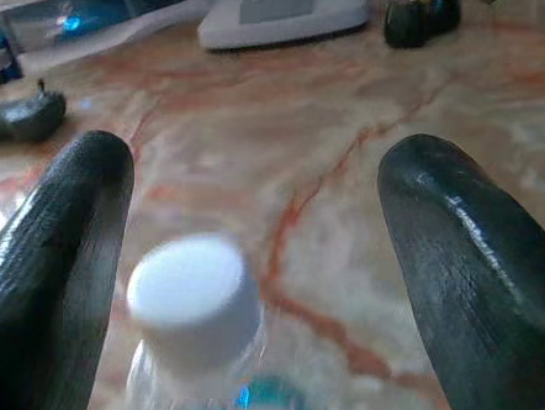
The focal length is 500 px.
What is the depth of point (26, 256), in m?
0.064
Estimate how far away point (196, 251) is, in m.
0.122
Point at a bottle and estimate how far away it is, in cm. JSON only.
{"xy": [208, 377], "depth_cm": 11.1}
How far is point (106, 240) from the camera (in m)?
0.085
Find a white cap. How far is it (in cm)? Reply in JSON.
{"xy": [194, 305], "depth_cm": 10.7}
